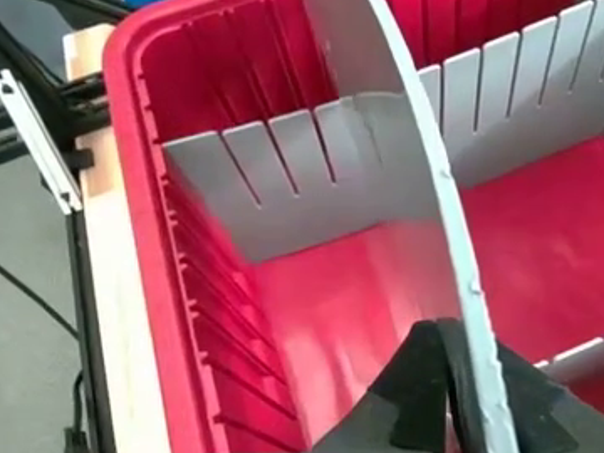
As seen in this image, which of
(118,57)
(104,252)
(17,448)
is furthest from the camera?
(17,448)

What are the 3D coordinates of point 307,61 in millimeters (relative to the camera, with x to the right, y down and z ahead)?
(5, -109, 370)

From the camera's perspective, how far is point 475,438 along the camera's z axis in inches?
2.68

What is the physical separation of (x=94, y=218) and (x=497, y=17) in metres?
0.448

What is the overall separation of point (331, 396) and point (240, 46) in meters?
0.231

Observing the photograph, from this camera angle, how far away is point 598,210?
1.250 ft

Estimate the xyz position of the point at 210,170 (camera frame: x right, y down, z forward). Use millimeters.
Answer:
(-51, -32, 333)

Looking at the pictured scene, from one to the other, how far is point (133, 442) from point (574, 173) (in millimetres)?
427

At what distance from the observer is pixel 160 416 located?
489 mm

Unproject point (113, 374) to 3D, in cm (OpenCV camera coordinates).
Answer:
(-16.7, 13.4, 52.2)

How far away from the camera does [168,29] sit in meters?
0.338

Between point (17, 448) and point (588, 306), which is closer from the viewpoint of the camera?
point (588, 306)

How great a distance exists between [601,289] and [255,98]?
0.273m

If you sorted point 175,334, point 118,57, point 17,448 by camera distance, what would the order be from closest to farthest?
1. point 175,334
2. point 118,57
3. point 17,448

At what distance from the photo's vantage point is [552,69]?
0.334 m

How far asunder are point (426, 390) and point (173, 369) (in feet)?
0.581

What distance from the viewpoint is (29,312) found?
4.834 feet

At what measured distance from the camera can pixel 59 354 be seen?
139.3 cm

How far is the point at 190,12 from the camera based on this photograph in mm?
339

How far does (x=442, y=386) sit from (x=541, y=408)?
0.56 inches

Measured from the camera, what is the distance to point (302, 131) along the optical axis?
12.78 inches

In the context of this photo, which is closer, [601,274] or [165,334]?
[165,334]

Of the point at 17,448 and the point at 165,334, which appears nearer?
the point at 165,334
